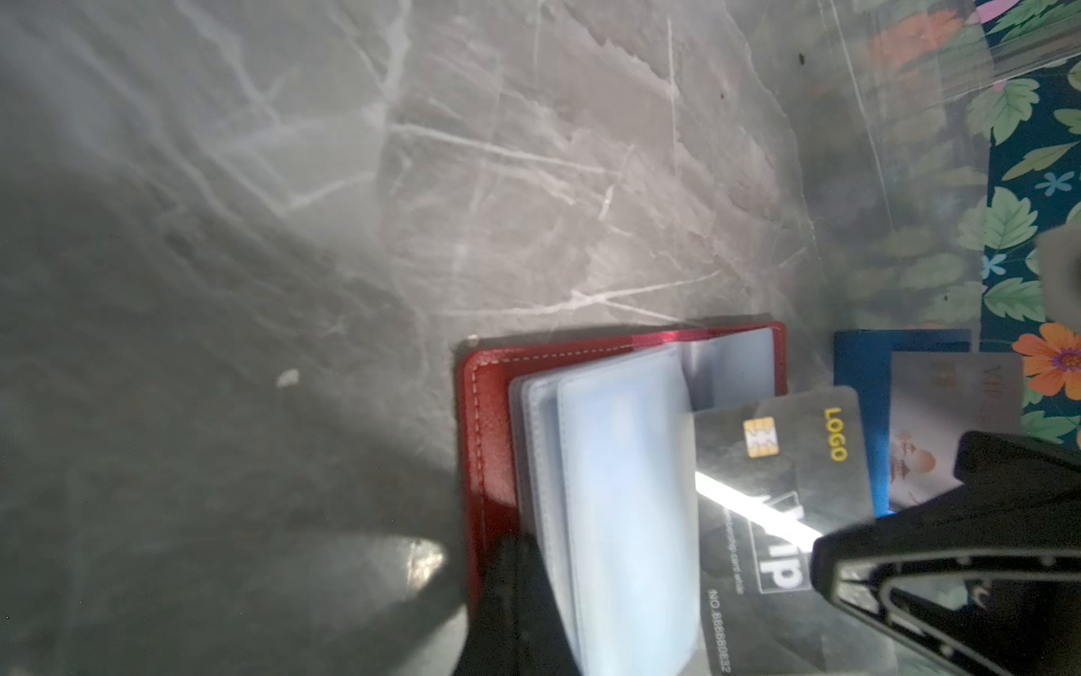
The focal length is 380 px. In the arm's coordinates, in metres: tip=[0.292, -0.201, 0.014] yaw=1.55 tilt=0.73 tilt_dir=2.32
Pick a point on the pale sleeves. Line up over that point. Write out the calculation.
Pale sleeves: at (620, 497)
Spot straight below the gripper: (518, 558)
Gap right in the picture ≈ 0.028 m
Gap up in the picture ≈ 0.011 m
Picture right, in the arm's axes = (cos(yaw), sin(yaw)) = (cos(1.55), sin(1.55)) = (0.021, 1.000)
Picture up, in the arm's axes = (-sin(yaw), cos(yaw)) = (-1.000, 0.021)
Move = gap right × picture right + gap up × picture up = 0.028 × (0.021, 1.000) + 0.011 × (-1.000, 0.021) = (-0.010, 0.028) m
Target = tip + move = (0.292, -0.201) + (-0.010, 0.028) = (0.282, -0.173) m
Distance to move = √((-0.010)² + 0.028²) = 0.030 m
Lined up before moving (within 0.02 m)? 0.030 ≥ 0.02, so no
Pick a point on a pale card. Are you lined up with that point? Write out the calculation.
Pale card: at (947, 410)
Spot straight below the gripper: (518, 558)
Gap right in the picture ≈ 0.247 m
Gap up in the picture ≈ 0.018 m
Picture right, in the arm's axes = (cos(yaw), sin(yaw)) = (cos(1.55), sin(1.55)) = (0.021, 1.000)
Picture up, in the arm's axes = (-sin(yaw), cos(yaw)) = (-1.000, 0.021)
Move = gap right × picture right + gap up × picture up = 0.247 × (0.021, 1.000) + 0.018 × (-1.000, 0.021) = (-0.013, 0.247) m
Target = tip + move = (0.292, -0.201) + (-0.013, 0.247) = (0.279, 0.046) m
Distance to move = √((-0.013)² + 0.247²) = 0.247 m
Lined up (within 0.02 m)? 0.247 ≥ 0.02, so no
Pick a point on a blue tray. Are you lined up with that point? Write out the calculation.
Blue tray: at (857, 375)
Spot straight below the gripper: (518, 558)
Gap right in the picture ≈ 0.225 m
Gap up in the picture ≈ 0.034 m
Picture right, in the arm's axes = (cos(yaw), sin(yaw)) = (cos(1.55), sin(1.55)) = (0.021, 1.000)
Picture up, in the arm's axes = (-sin(yaw), cos(yaw)) = (-1.000, 0.021)
Move = gap right × picture right + gap up × picture up = 0.225 × (0.021, 1.000) + 0.034 × (-1.000, 0.021) = (-0.029, 0.226) m
Target = tip + move = (0.292, -0.201) + (-0.029, 0.226) = (0.263, 0.025) m
Distance to move = √((-0.029)² + 0.226²) = 0.228 m
Lined up (within 0.02 m)? 0.228 ≥ 0.02, so no
